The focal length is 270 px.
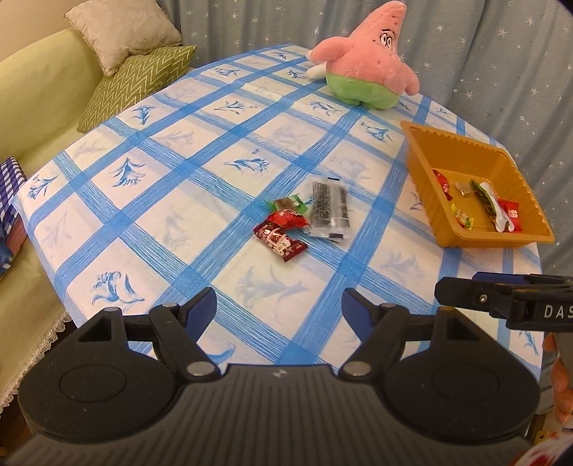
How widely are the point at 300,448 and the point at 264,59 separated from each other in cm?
73.6

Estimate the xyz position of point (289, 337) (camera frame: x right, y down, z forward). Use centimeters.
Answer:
(0.9, 9.7, 22.1)

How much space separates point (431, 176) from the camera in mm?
286

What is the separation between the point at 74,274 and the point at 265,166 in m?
0.270

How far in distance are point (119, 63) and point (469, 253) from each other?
121.5 cm

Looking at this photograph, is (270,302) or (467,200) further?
(467,200)

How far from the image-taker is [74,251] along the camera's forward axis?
234 mm

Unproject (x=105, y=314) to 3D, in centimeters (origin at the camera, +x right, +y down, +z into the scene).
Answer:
(-6.4, 3.2, 7.9)

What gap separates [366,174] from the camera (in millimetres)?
367

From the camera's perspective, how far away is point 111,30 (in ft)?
2.250

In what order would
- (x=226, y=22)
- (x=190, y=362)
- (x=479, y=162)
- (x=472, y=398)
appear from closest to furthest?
(x=472, y=398), (x=190, y=362), (x=479, y=162), (x=226, y=22)

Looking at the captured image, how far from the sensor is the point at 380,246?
0.292 meters

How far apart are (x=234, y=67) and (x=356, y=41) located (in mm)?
289

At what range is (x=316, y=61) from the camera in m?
0.424

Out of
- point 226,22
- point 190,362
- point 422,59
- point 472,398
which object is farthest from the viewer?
point 226,22

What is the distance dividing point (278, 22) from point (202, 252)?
892mm

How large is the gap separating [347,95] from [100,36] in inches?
39.31

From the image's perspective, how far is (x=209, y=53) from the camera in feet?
3.299

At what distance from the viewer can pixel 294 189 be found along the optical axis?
1.076ft

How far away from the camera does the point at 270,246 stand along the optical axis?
0.265 m

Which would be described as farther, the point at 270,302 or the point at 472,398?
the point at 270,302

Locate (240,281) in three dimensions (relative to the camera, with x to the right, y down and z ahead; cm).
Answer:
(-3.7, 5.2, 24.7)

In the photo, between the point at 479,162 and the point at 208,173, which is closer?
the point at 208,173
